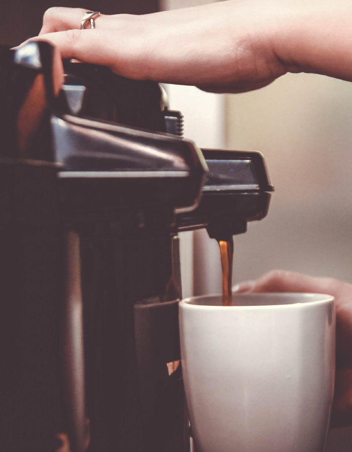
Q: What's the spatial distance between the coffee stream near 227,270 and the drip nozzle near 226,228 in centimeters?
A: Approx. 2.8 cm
